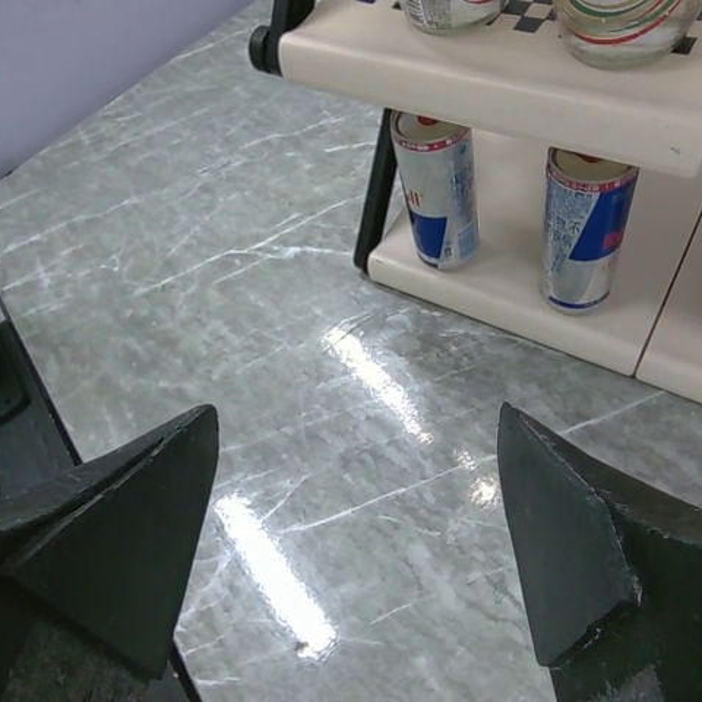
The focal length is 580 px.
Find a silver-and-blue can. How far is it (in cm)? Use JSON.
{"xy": [590, 190], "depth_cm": 32.2}
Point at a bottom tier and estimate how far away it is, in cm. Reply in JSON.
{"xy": [691, 361], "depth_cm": 39.4}
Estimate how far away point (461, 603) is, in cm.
38.0
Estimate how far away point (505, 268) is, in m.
0.46
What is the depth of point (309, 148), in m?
0.61
